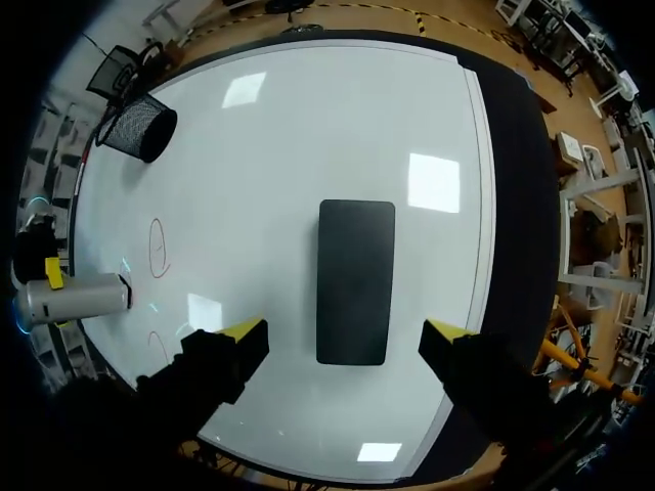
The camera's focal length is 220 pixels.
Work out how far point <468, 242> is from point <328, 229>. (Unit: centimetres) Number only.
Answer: 12.0
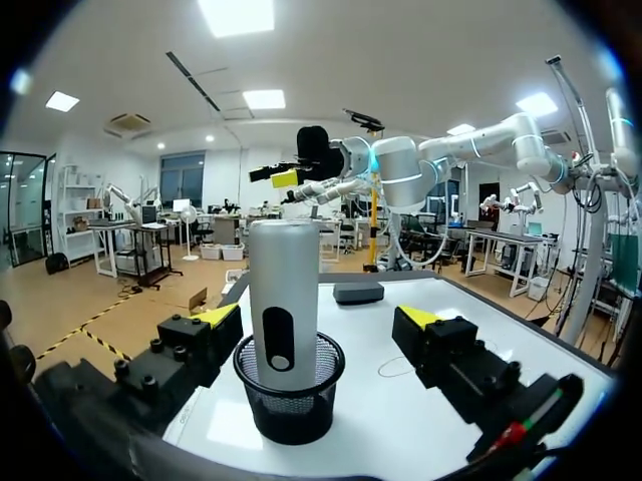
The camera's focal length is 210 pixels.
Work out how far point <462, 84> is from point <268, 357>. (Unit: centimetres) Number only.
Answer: 306.5
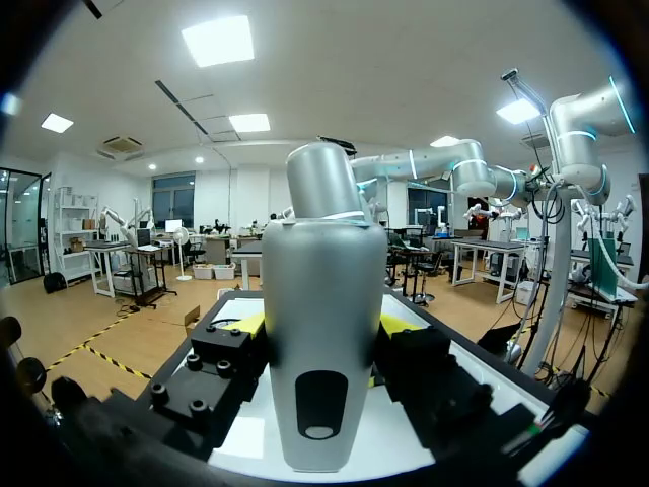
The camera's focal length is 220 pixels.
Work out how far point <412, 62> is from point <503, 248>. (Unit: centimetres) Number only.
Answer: 243.7
